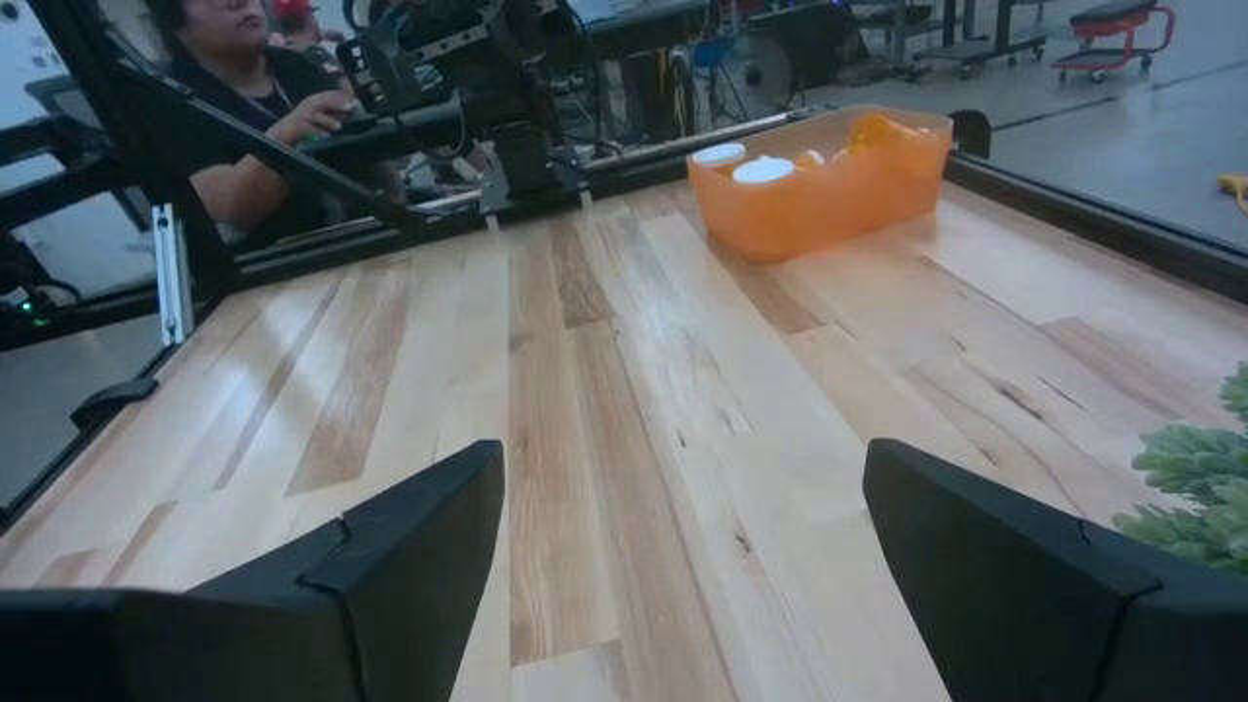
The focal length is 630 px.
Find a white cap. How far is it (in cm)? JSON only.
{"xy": [722, 155], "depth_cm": 53.1}
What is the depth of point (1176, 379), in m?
0.299
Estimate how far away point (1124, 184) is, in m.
2.542
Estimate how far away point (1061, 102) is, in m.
3.580
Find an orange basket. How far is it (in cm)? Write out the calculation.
Position in the image: (860, 186)
Edges: (704, 218), (949, 139)
Apparent size = sqrt((949 - 704)^2 + (218 - 139)^2) = 257 px
Real size ≈ 19.9 cm
Depth = focal length * real size / apparent size = 630 * 19.9 / 257 = 48.8 cm
